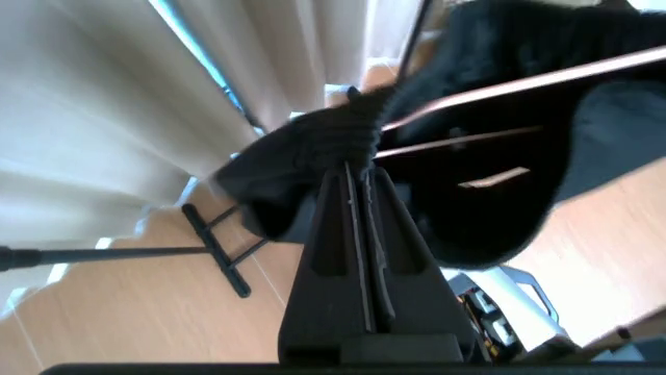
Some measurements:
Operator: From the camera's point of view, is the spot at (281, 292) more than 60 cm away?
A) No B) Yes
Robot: B)
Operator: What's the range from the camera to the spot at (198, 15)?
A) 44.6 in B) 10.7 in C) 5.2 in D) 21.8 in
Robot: D)
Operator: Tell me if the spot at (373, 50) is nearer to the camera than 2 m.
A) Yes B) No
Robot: A)
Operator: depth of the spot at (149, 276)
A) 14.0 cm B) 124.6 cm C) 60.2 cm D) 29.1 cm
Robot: B)
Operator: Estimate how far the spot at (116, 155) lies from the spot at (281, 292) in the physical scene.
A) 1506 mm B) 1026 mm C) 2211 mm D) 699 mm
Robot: D)
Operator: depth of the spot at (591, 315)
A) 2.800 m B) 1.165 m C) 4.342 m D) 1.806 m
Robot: B)
